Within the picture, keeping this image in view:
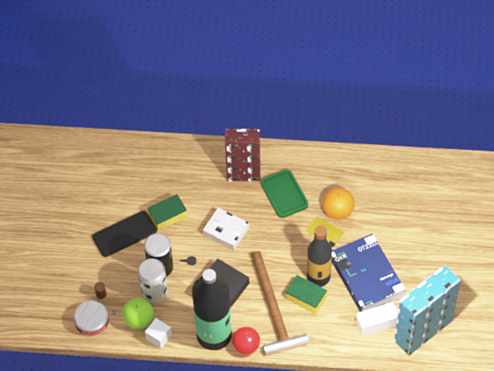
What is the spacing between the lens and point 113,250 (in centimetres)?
402.1

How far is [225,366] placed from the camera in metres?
4.800

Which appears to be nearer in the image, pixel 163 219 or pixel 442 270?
pixel 442 270

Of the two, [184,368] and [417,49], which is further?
[417,49]

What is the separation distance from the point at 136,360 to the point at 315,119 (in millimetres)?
1042

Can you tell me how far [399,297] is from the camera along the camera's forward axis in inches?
155.24

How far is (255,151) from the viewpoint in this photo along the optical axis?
4.003m

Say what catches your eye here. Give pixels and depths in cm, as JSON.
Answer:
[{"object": "book", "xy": [367, 273], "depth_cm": 394.1}, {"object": "card", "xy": [332, 230], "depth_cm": 404.6}]

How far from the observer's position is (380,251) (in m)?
3.974

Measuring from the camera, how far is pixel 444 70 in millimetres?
5356

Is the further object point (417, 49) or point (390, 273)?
point (417, 49)

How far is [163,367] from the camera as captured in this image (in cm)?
480.3

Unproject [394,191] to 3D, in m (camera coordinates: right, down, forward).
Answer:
(0.382, 0.015, 4.105)

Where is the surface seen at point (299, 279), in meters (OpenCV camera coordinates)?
(0.132, 0.233, 3.934)

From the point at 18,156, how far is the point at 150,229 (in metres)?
0.425

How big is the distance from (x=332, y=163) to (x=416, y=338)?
58.3 centimetres

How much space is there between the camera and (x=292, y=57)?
539.6 cm

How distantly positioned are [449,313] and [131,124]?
1.750m
